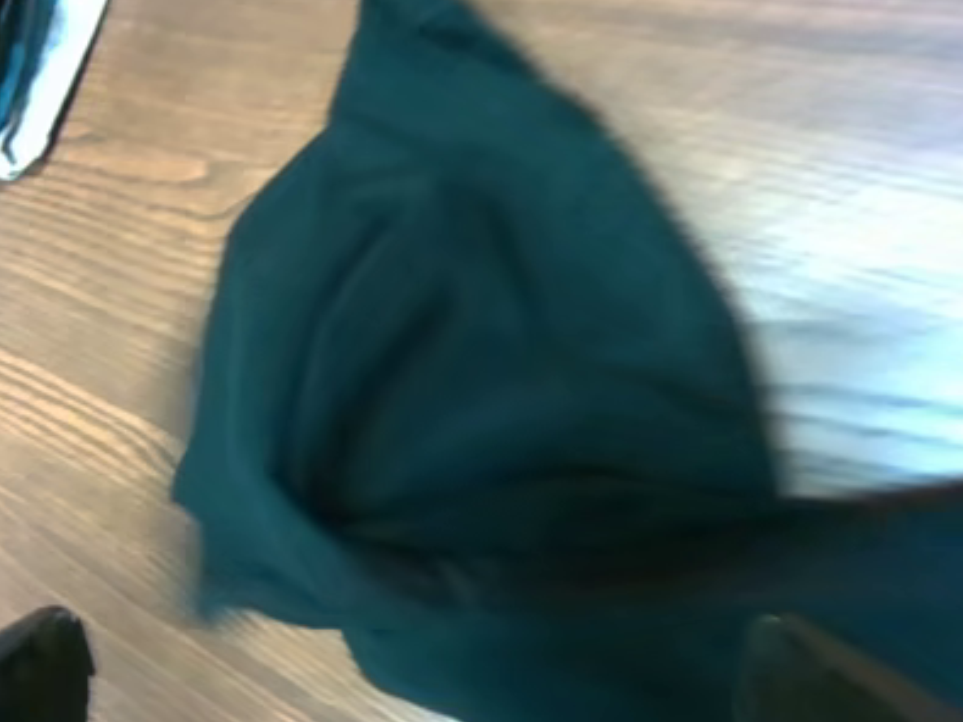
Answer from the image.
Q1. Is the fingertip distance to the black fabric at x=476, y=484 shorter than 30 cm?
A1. yes

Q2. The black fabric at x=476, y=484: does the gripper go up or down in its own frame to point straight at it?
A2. down

